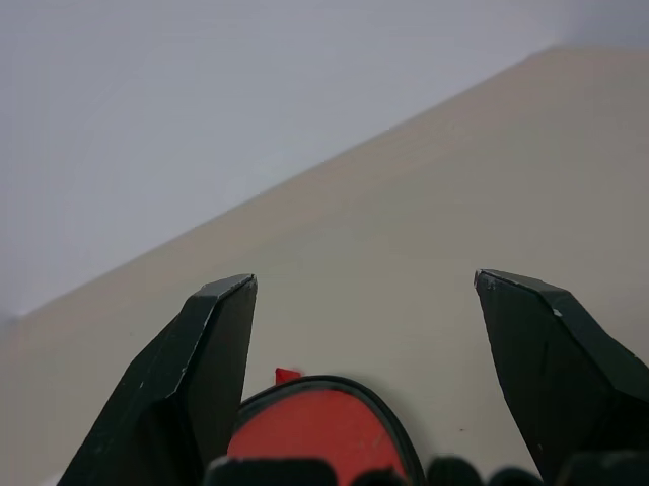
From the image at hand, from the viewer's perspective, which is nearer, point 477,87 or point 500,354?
point 500,354

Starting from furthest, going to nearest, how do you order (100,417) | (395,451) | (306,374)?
1. (306,374)
2. (395,451)
3. (100,417)

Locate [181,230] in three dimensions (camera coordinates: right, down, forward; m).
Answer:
(-0.237, -0.021, 0.688)

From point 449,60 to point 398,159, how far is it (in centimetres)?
19.4

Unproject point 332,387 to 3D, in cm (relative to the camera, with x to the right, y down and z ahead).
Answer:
(0.8, 9.1, 25.1)

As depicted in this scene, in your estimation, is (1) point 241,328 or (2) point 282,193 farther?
(2) point 282,193

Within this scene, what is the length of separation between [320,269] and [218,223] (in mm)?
281

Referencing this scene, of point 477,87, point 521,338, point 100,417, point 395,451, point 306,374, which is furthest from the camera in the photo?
point 477,87

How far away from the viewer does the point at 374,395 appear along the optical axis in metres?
0.23

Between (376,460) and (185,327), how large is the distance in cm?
17.1

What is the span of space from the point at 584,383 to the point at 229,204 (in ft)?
2.11

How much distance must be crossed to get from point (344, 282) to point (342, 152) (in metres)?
0.31

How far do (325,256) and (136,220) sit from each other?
43.2cm

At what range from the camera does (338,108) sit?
596 mm

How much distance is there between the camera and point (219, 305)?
7.5cm

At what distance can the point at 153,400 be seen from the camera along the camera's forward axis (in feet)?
0.19

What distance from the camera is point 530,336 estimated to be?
0.251 feet

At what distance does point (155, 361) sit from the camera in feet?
0.21

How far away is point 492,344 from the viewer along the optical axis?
0.09 meters

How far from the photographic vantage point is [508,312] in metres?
0.09

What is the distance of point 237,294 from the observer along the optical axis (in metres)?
0.08

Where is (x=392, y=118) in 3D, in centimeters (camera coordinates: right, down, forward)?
(11.3, -18.9, 60.8)
